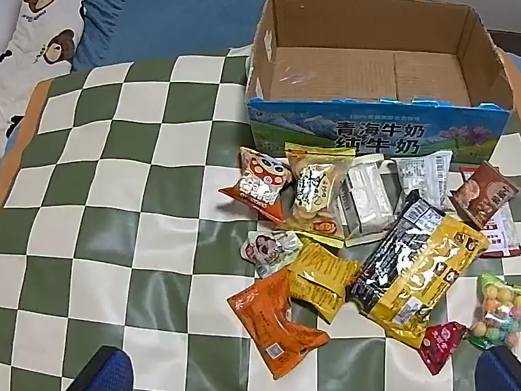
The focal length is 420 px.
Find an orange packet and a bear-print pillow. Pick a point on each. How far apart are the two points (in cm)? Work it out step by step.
Orange packet: pixel (277, 333), depth ≈ 45.9 cm
Bear-print pillow: pixel (23, 65), depth ≈ 110.6 cm
Offset in the image plane ≈ 113.5 cm
Depth offset = 110.6 - 45.9 = 64.7 cm
Total distance = √(offset in the image plane² + depth offset²) = √(113.5² + 64.7²) = 130.6 cm
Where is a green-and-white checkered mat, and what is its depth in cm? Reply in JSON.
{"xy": [84, 241], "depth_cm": 48.9}
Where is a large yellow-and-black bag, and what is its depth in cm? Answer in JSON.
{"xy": [419, 272], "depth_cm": 46.4}
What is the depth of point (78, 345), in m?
0.441
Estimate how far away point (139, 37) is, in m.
1.273
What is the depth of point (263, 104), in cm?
48.3
